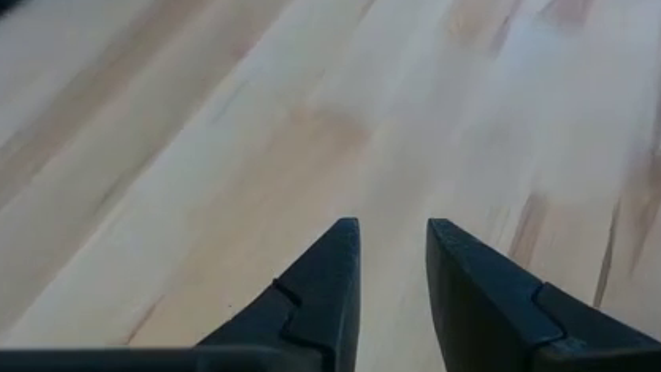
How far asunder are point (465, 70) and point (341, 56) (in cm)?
7.5

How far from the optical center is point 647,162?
0.276 meters

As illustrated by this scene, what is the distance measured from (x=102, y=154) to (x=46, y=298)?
0.074m

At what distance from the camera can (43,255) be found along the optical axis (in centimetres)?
23.7

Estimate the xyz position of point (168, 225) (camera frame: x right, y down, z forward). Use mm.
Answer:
(-75, 18, 246)

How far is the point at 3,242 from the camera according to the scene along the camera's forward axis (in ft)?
0.784

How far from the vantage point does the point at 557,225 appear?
25.4 centimetres

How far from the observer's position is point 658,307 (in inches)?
9.26

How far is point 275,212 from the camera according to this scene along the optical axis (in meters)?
0.252

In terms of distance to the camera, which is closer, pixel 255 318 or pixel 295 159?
pixel 255 318

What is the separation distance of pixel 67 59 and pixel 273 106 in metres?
0.121

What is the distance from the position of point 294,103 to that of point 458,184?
0.327 ft

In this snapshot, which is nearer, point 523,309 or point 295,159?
point 523,309

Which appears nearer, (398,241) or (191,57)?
(398,241)

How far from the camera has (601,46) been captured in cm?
32.0

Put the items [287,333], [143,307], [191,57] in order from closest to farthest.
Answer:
[287,333] < [143,307] < [191,57]

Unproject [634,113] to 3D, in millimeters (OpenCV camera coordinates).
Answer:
(180, -43, 294)

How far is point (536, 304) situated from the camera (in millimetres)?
70

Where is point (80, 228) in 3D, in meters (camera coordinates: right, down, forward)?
(-0.115, 0.019, 0.244)

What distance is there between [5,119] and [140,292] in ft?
0.409

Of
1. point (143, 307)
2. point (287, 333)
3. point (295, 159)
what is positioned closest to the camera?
point (287, 333)

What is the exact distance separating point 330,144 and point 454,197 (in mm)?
69

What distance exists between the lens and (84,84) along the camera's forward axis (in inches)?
11.25
